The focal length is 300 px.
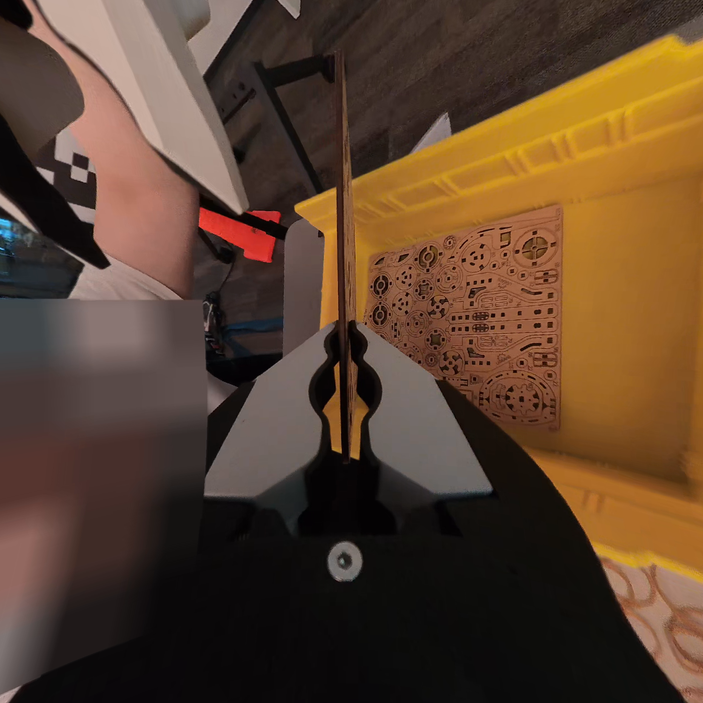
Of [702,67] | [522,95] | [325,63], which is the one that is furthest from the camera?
[325,63]

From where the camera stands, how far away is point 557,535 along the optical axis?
58mm

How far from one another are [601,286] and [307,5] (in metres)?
2.41

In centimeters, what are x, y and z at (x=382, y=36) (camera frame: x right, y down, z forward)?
(13.1, -136.3, 130.8)

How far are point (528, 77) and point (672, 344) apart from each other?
117.2 centimetres

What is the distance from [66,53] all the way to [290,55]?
7.213 ft

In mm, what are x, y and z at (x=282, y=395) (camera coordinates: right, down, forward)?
(-21, 13, 90)

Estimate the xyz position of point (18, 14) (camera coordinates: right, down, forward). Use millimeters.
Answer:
(-108, -109, 97)

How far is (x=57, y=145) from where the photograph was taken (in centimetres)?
44.4

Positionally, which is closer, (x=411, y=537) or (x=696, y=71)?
(x=411, y=537)

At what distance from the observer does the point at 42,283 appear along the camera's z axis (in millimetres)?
3646

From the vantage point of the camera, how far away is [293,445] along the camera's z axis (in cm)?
7.5

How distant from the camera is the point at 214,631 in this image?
0.141 feet

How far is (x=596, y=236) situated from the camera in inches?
8.17

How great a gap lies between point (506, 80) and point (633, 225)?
1143 millimetres

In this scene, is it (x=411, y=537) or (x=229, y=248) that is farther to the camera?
(x=229, y=248)

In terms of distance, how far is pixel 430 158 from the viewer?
19.4 cm

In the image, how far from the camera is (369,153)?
1.32 metres

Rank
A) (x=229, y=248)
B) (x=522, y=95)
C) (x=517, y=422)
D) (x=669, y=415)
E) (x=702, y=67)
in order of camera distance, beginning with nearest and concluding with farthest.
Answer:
(x=702, y=67) < (x=669, y=415) < (x=517, y=422) < (x=522, y=95) < (x=229, y=248)

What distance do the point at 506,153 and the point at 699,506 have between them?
0.692 feet

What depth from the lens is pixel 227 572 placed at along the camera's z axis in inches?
1.92
